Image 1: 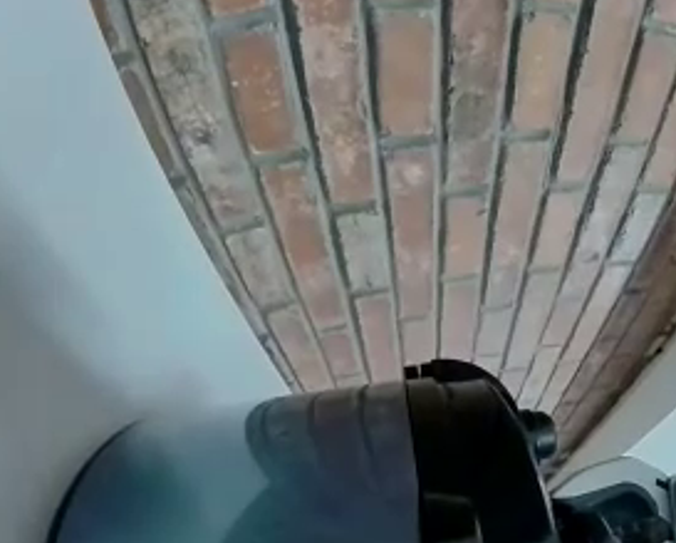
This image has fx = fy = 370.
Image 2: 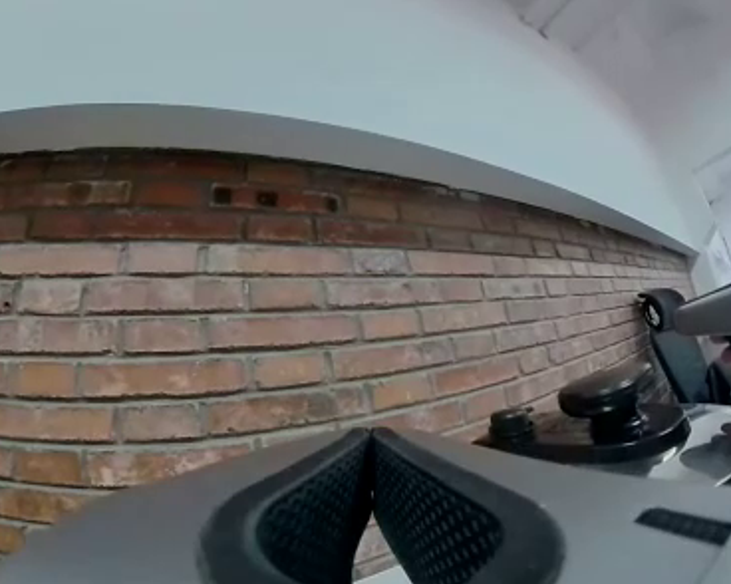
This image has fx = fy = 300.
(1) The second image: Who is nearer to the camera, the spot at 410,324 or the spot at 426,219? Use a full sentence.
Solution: Of the two, the spot at 410,324 and the spot at 426,219, the one nearest the camera is the spot at 410,324.
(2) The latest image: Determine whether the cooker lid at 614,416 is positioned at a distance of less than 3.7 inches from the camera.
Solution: nope
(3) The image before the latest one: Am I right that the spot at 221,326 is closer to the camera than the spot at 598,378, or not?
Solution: yep
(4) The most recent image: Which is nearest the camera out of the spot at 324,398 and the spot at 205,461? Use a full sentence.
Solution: Of the spot at 324,398 and the spot at 205,461, the camera is closer to the spot at 205,461.
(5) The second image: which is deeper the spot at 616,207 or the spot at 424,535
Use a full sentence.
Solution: Between the spot at 616,207 and the spot at 424,535, the one lying at greater depth is the spot at 616,207.
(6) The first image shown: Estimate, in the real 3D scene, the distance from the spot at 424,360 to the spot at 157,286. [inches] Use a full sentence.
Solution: Between the spot at 424,360 and the spot at 157,286, the distance is 15.9 inches.
